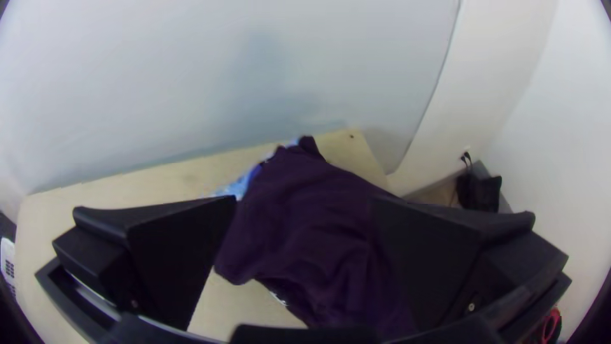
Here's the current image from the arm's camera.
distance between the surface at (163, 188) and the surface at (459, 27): 27.5 inches
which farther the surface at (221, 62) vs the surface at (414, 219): the surface at (221, 62)
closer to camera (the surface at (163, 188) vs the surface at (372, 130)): the surface at (163, 188)
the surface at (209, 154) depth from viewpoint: 17.0 inches
